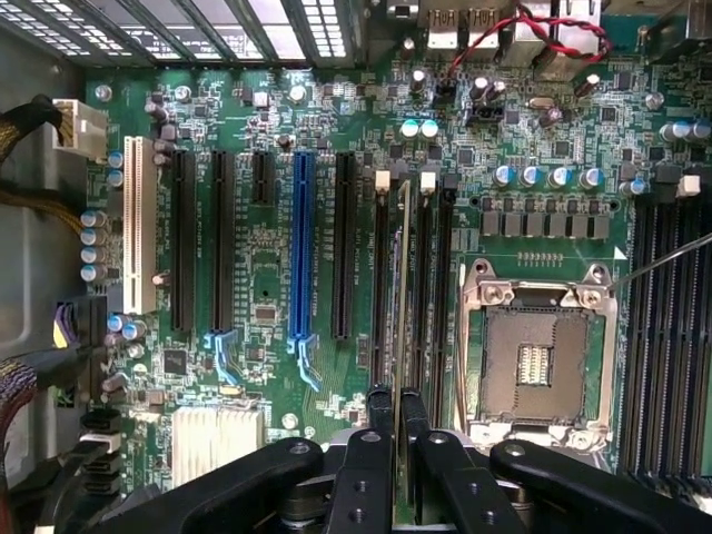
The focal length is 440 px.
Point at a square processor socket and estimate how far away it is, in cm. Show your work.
Location: (535, 349)
Edges: (531, 423), (537, 310)
Size in the image = sqrt((537 - 531)^2 + (423 - 310)^2) = 113 px
Real size ≈ 5.6 cm
Depth = focal length * real size / size in the image = 440 * 5.6 / 113 = 21.8 cm
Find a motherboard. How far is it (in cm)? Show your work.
Location: (305, 238)
Edges: (84, 266), (641, 242)
Size in the image = sqrt((641 - 84)^2 + (266 - 242)^2) = 558 px
Real size ≈ 27.4 cm
Depth = focal length * real size / size in the image = 440 * 27.4 / 558 = 21.6 cm
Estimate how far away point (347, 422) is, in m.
0.224
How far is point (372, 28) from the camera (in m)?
0.201
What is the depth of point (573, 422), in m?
0.214
